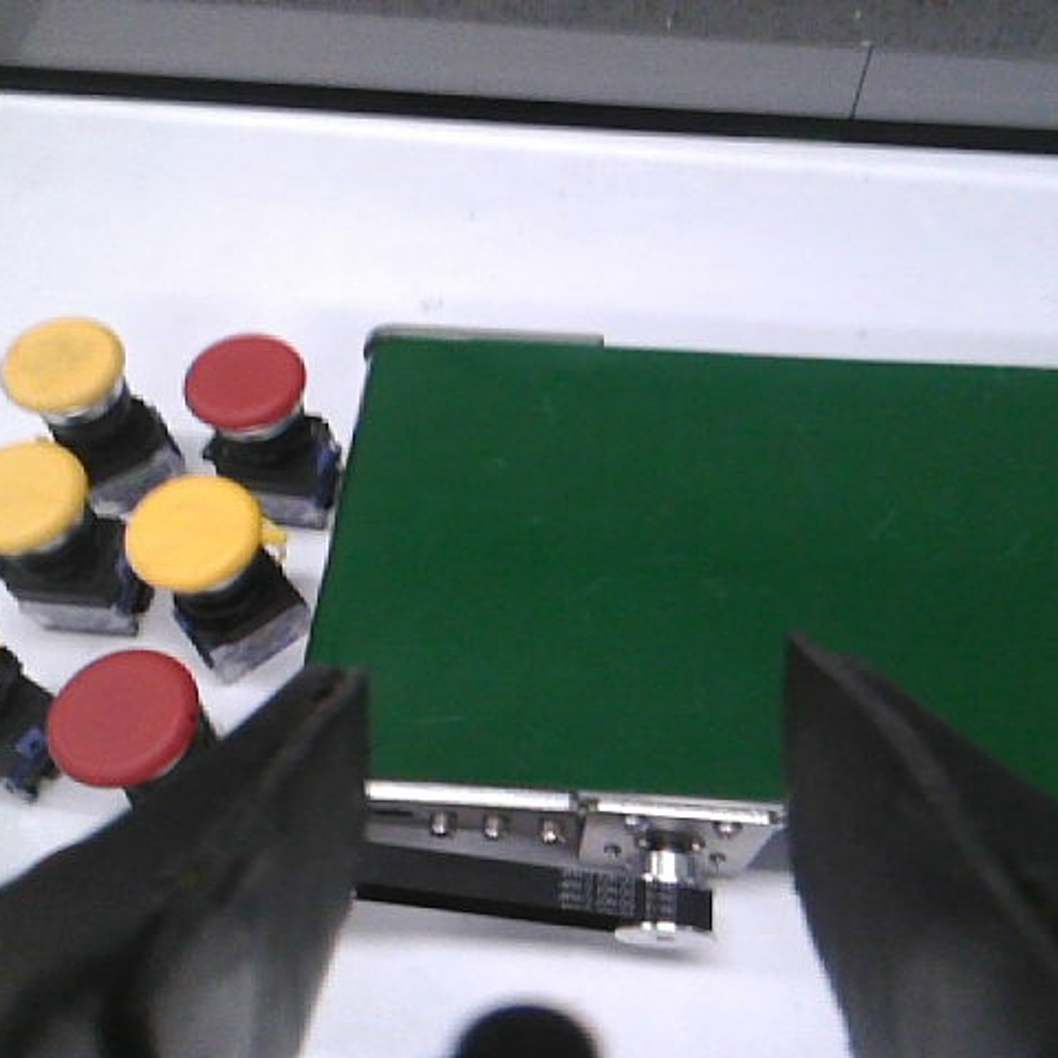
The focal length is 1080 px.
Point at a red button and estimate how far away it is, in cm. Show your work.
Position in the image: (247, 380)
Edge pixels: (186, 383), (303, 383)
Apparent span = 303 - 186 = 117 px
Real span ≈ 3.6 cm
Distance from the camera = focal length × real span / apparent span = 1080 × 3.6 / 117 = 33.2 cm
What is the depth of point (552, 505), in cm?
32.4
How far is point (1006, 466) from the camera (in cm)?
33.2
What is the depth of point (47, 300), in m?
0.454
